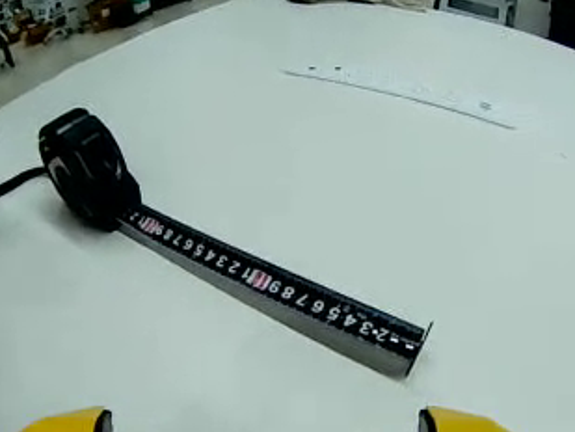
how far away is the surface at (317, 351) from the surface at (36, 222)
a. 0.269 meters
b. 0.548 meters
a. 0.269 meters
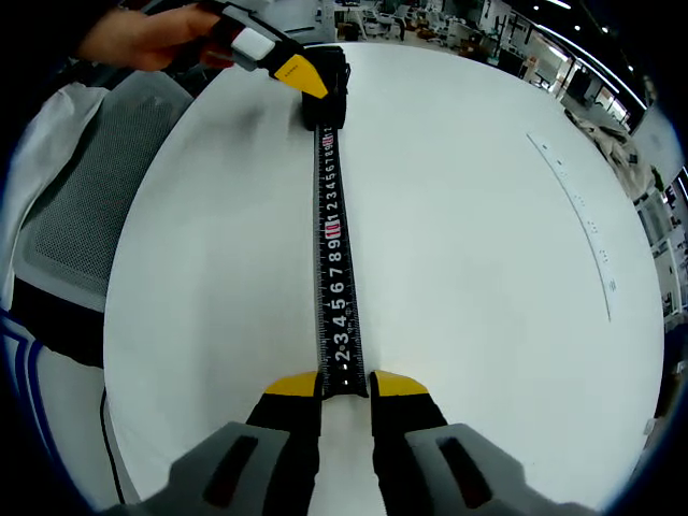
how far away is the surface at (154, 282) from the surface at (196, 358)
a. 0.084 meters
b. 0.177 meters
a. 0.084 meters
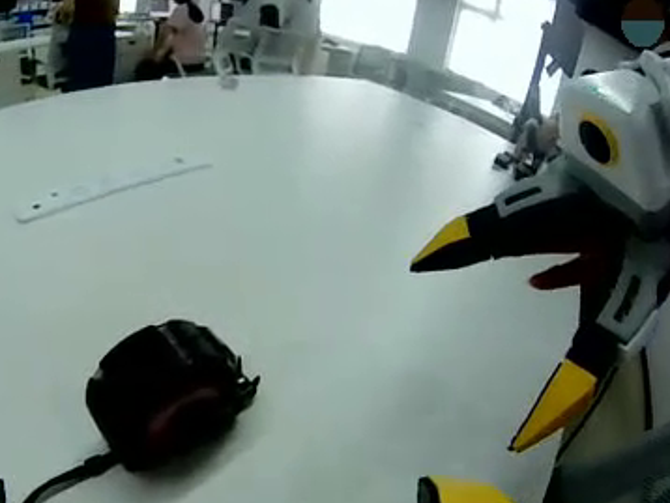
how far away is the surface at (203, 184) from the surface at (130, 8)
a. 4.067 meters
b. 8.548 meters
a. 4.067 meters
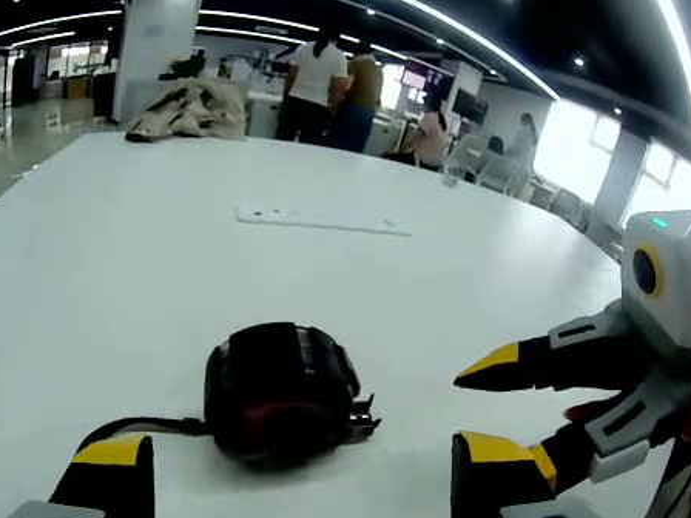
how far away is the surface at (320, 99) from the surface at (296, 222)
a. 2.331 meters
b. 1.077 meters
c. 5.045 meters
d. 10.921 meters
a. 2.331 meters
